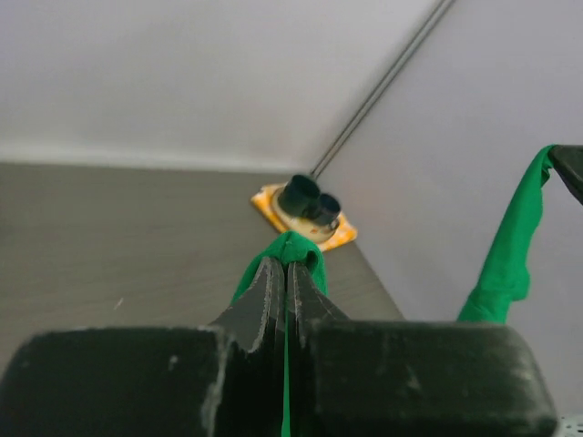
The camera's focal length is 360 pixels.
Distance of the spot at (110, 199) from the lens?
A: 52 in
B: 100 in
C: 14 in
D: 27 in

D

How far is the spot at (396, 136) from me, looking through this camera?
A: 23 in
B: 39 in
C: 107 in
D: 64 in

B

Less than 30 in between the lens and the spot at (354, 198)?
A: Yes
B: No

B

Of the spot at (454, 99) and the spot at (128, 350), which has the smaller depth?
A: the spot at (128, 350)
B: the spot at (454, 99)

A

